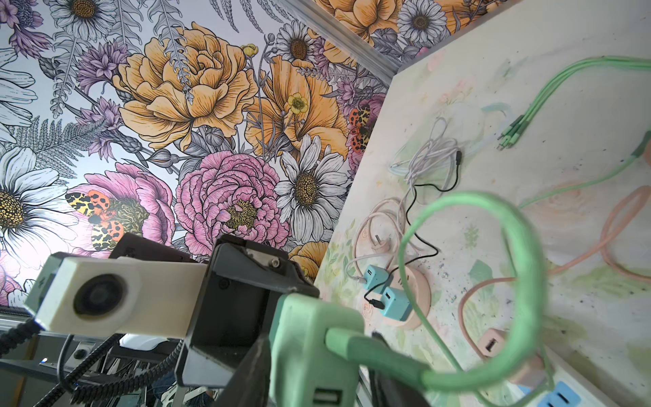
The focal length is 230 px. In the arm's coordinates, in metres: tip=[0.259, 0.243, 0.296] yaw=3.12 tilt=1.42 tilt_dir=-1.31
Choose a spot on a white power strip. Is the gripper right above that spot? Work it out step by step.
White power strip: pixel (575, 392)
Where the gripper would land: (316, 345)
Offset right in the image ~ -0.009 m (as if seen from straight overhead; perspective puts the point's pixel right of the landing spot)
Offset up in the image ~ 0.005 m (as if seen from straight overhead; perspective puts the point's pixel below the landing spot)
Image right, in the arm's axes = (cos(yaw), sin(yaw)) = (cos(3.12), sin(3.12)) = (-1.000, 0.022)
Image up, in the arm's axes = (-sin(yaw), cos(yaw)) = (-0.022, -1.000)
Move = offset right * image right + offset up * image up = -0.009 * (-1.000, 0.022) + 0.005 * (-0.022, -1.000) = (0.009, -0.005) m
New position = tip + move = (0.259, 0.243) + (0.009, -0.005) = (0.268, 0.238) m
Distance to move = sqrt(0.009**2 + (-0.005)**2) = 0.010 m
Lined up (within 0.02 m)? 0.010 < 0.02, so yes
